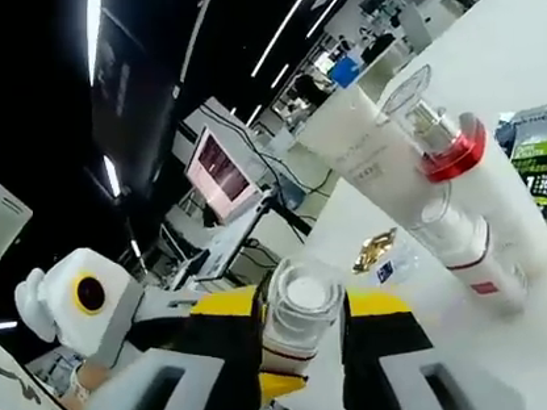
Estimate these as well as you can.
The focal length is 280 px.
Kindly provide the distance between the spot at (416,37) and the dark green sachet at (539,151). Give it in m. 1.977 metres.
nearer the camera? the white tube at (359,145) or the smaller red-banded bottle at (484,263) The smaller red-banded bottle.
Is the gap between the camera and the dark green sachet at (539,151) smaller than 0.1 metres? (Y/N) N.
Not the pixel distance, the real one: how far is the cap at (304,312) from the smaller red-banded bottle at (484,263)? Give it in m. 0.100 metres.
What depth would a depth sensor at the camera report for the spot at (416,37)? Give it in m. 1.562 metres.
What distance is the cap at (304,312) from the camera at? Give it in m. 0.097 metres.
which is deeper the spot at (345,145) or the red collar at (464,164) The spot at (345,145).
